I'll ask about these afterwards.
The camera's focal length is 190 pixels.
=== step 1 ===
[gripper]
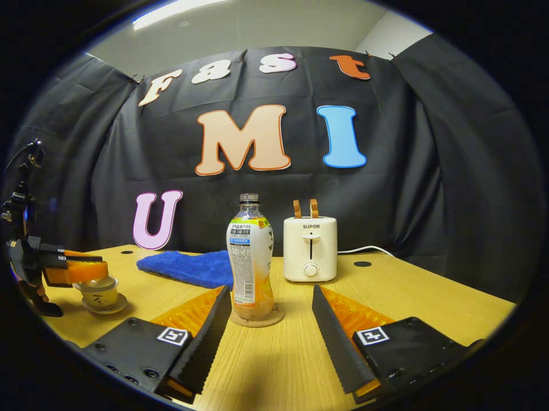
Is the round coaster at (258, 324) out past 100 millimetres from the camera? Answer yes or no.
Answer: Yes.
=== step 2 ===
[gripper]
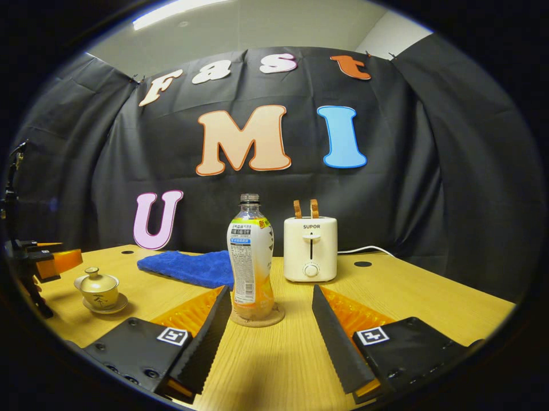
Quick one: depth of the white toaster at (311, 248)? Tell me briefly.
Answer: Estimated at 413 millimetres.
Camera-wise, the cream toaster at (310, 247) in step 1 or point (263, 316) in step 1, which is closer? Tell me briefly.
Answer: Point (263, 316) in step 1 is in front.
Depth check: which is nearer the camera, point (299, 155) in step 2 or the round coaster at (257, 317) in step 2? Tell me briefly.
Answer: Looks like the round coaster at (257, 317) in step 2.
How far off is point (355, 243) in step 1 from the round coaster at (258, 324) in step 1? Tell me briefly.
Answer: ~542 millimetres
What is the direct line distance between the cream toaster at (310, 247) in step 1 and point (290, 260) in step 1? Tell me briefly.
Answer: Roughly 65 millimetres.
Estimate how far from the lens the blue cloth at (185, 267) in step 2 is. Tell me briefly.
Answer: Maybe 416 millimetres.
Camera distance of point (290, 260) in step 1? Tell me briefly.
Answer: It's 432 millimetres away.
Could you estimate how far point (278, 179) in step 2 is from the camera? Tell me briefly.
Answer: It's about 692 millimetres away.
